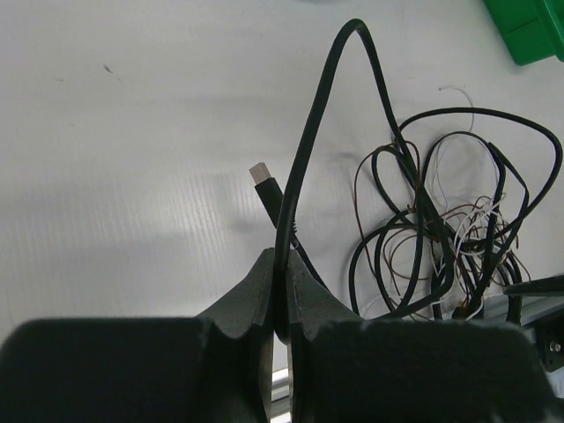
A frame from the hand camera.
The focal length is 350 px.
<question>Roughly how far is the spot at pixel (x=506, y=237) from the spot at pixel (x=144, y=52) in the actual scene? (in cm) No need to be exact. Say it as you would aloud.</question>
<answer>forty-four centimetres</answer>
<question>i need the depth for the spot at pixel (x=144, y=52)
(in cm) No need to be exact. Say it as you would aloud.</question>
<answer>twenty-eight centimetres</answer>
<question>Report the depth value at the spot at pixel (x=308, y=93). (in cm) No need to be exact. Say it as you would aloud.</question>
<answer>thirty-three centimetres</answer>
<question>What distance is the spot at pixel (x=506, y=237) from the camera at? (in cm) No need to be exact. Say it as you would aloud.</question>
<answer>forty-one centimetres</answer>
